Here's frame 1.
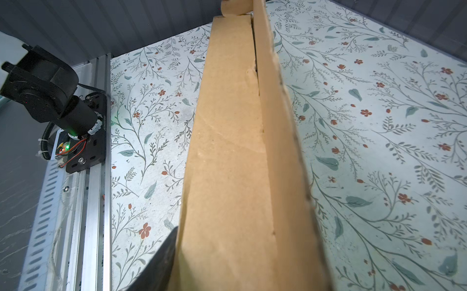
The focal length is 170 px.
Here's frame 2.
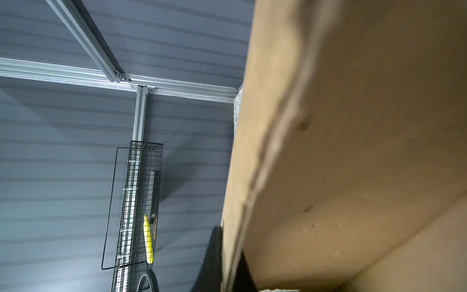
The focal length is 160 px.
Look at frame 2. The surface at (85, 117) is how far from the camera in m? Depth: 0.579 m.
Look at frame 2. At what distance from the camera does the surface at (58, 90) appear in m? That's 0.570 m.
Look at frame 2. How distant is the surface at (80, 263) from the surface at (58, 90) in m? Straight line: 0.544 m.
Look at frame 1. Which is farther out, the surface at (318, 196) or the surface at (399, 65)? The surface at (399, 65) lies farther out.
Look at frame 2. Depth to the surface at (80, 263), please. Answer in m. Close to 0.519 m.
